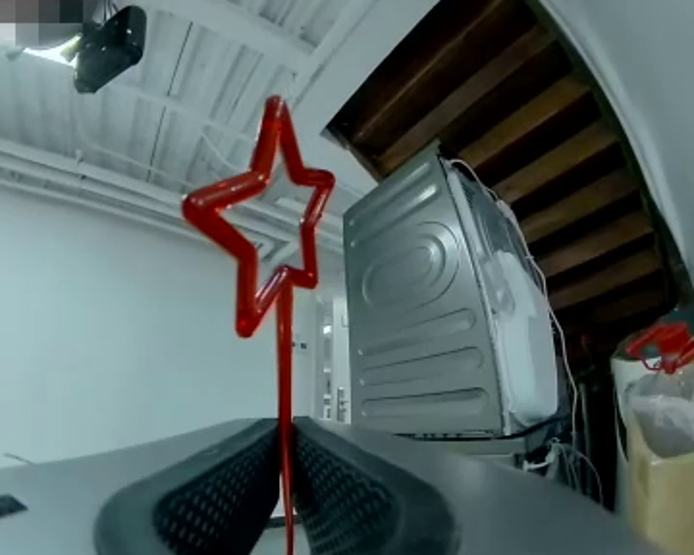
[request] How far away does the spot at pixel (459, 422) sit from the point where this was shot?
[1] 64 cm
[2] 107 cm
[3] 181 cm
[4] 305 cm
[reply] 1
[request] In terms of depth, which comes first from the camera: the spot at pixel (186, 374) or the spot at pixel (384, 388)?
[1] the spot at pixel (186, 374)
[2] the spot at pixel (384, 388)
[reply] 2
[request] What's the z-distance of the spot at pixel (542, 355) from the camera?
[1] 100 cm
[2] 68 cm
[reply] 2
